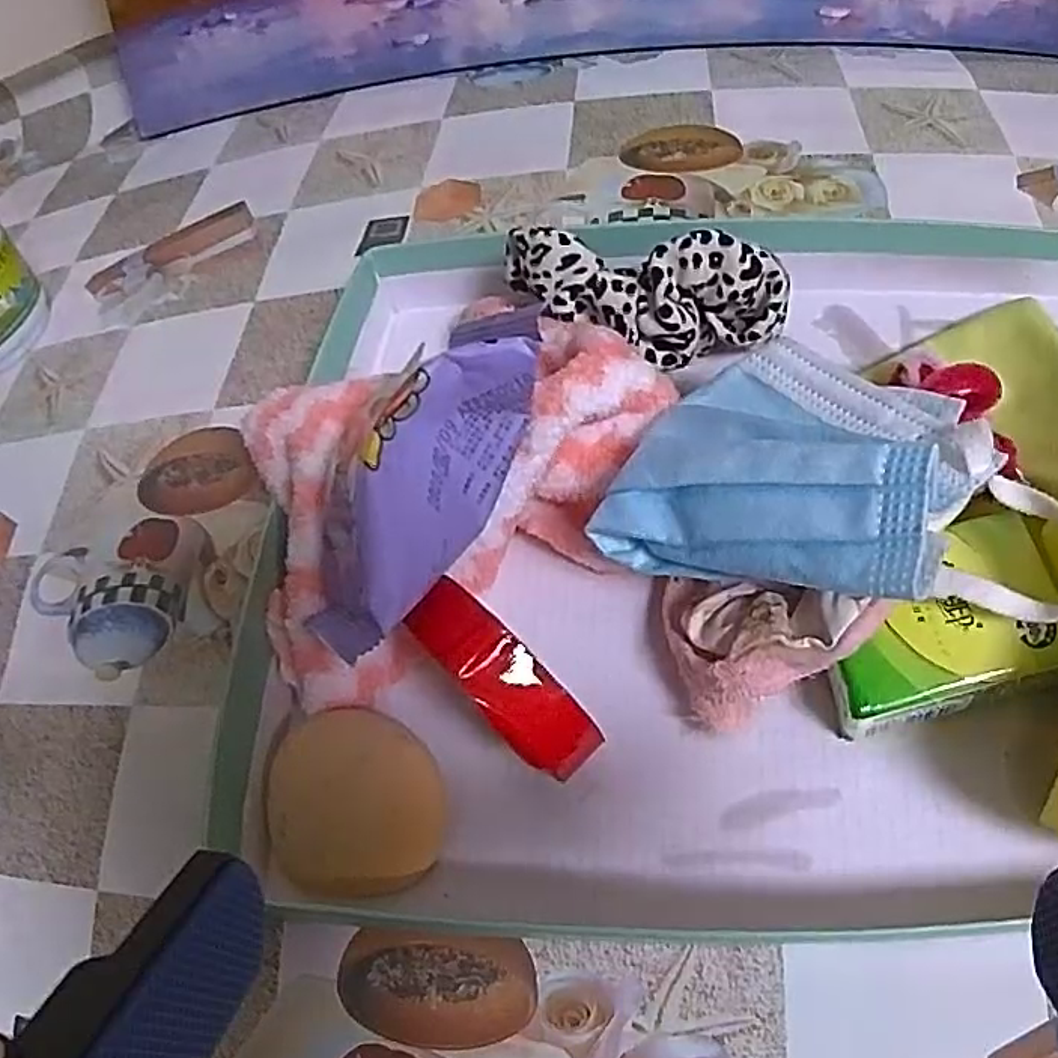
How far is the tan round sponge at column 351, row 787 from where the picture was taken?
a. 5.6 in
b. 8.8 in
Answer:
b
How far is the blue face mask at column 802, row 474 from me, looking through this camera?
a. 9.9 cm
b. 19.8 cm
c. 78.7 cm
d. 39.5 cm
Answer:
b
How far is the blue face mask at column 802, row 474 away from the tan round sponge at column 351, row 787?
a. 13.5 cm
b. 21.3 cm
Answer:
a
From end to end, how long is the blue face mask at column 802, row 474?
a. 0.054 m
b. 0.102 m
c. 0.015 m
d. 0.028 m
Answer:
b
